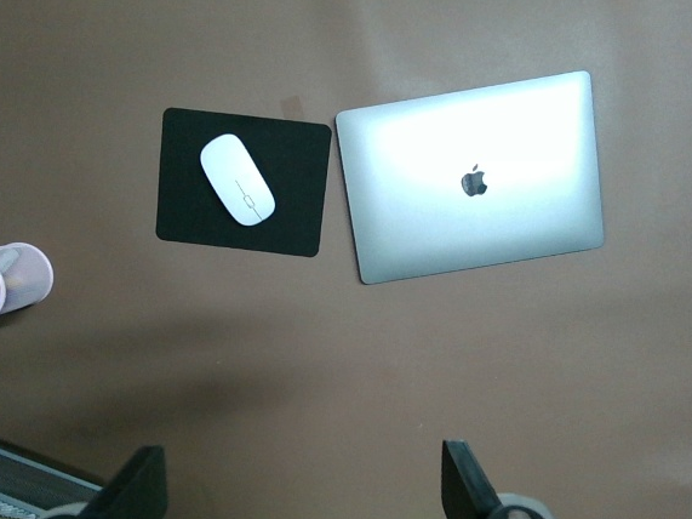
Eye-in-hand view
1. How far is pixel (383, 181) from where the picture was taken? Give it in millimeters. Return JSON.
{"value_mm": 575}
2. How much depth separates pixel (155, 486) from pixel (199, 371)? Give it in millimeters. Return JSON.
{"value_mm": 469}
3. camera to pixel (571, 513) distance pls
Give it in millimeters. Return JSON.
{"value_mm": 627}
4. What's the distance to pixel (585, 315) from the camera position? Give it in millimeters. Return JSON.
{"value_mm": 599}
5. What is the depth value of pixel (120, 497)? Give it in millimeters. Return JSON.
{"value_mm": 116}
